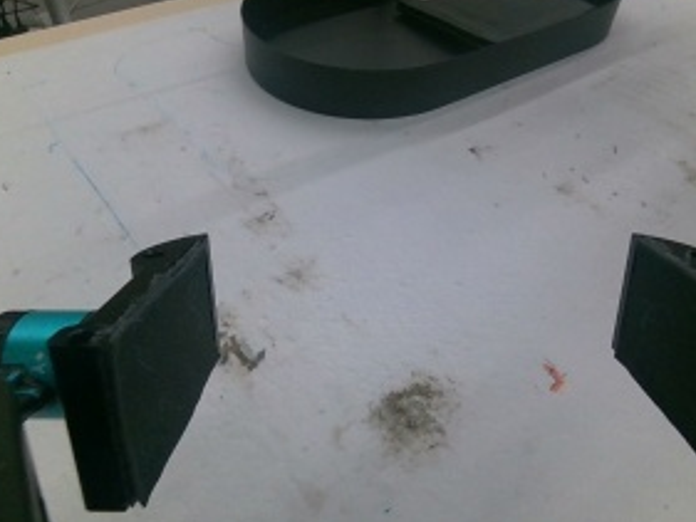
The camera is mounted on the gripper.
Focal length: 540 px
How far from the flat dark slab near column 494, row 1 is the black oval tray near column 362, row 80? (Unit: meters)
I'd say 0.178 meters.
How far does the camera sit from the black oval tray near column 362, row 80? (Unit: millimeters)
Roughly 285 millimeters from the viewpoint.
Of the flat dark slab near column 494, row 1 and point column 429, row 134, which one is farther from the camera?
It would be the flat dark slab near column 494, row 1.
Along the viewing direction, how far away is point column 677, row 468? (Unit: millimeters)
About 167 millimeters from the camera.
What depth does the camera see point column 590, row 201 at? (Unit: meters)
I'd estimate 0.260 meters.
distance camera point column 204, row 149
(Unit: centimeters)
Approximately 28.1 centimeters.
